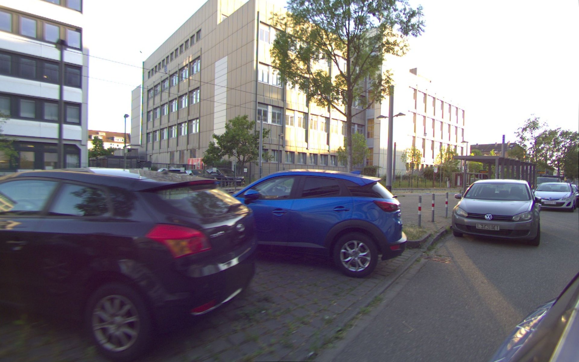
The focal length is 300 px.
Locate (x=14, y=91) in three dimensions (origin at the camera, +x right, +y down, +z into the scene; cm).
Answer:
(-2122, -649, 2338)

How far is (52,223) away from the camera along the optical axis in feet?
8.42

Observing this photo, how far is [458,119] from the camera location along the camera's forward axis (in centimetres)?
7481

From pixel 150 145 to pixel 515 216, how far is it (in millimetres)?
68558

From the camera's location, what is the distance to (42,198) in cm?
268

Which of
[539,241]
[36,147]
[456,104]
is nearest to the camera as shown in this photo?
[539,241]

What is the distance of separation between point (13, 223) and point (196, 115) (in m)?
46.5

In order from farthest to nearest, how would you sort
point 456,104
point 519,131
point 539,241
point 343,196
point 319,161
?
point 456,104 > point 319,161 > point 519,131 > point 539,241 > point 343,196

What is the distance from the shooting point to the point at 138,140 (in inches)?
2838

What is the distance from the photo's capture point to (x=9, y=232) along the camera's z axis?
2626 mm

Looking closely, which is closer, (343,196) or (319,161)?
(343,196)

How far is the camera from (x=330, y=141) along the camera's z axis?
43.7 m

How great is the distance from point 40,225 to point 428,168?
6715cm

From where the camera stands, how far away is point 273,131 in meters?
37.0

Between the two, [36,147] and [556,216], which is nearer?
[556,216]

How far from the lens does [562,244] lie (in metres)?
6.71

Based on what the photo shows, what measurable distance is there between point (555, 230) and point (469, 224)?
3.74 meters

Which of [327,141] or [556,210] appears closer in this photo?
[556,210]

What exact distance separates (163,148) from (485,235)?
5875 centimetres

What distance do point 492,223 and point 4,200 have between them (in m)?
8.30

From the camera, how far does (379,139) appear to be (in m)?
47.5

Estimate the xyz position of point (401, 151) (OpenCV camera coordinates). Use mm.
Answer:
(19900, -4304, 51475)

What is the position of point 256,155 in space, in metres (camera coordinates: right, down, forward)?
(-2.97, -2.18, 30.63)
